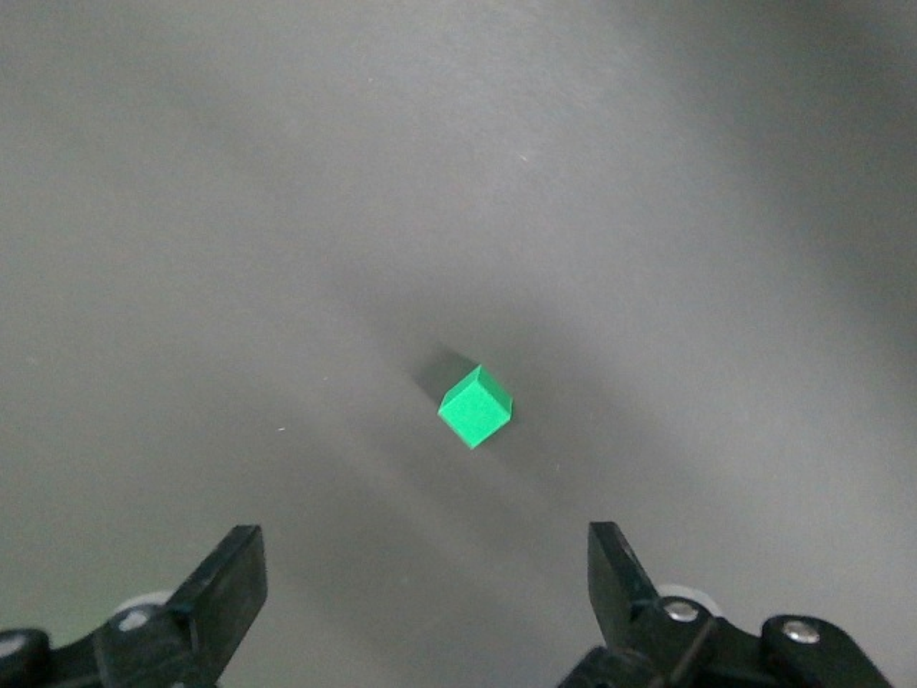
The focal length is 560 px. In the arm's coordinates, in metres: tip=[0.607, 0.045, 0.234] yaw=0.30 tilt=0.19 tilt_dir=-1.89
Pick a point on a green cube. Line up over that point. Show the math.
Green cube: at (476, 407)
Spot straight below the gripper: (486, 356)
Error right in the picture ≈ -0.004 m
Error up in the picture ≈ -0.027 m
Picture right, in the arm's axes = (cos(yaw), sin(yaw)) = (cos(0.30), sin(0.30)) = (0.955, 0.296)
Picture up, in the arm's axes = (-sin(yaw), cos(yaw)) = (-0.296, 0.955)
Move = error right · picture right + error up · picture up = -0.004 · (0.955, 0.296) + (-0.027) · (-0.296, 0.955) = (0.004, -0.027) m
Goal = tip + move = (0.607, 0.045) + (0.004, -0.027) = (0.611, 0.018) m
Length of the move = √(0.004² + (-0.027)²) = 0.027 m
Lined up already (within 0.02 m)? 0.027 ≥ 0.02, so no
